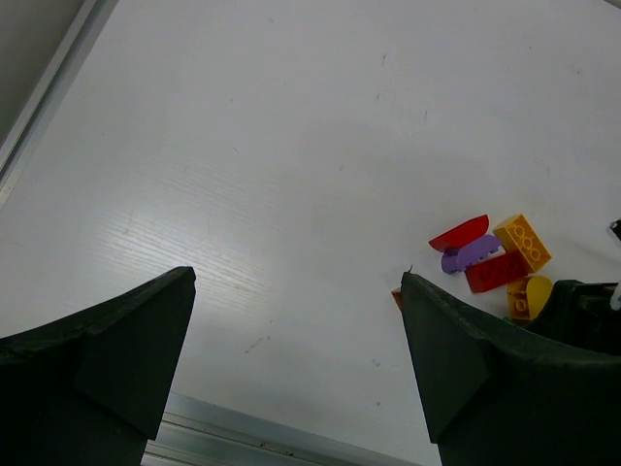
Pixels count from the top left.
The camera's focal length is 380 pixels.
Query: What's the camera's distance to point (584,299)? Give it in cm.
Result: 29 centimetres
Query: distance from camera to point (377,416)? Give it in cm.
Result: 38 centimetres
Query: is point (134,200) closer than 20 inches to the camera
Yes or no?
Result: yes
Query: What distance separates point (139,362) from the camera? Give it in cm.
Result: 10 centimetres
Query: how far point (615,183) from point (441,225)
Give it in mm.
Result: 277 millimetres
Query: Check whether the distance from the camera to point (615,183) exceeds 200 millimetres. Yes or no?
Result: yes
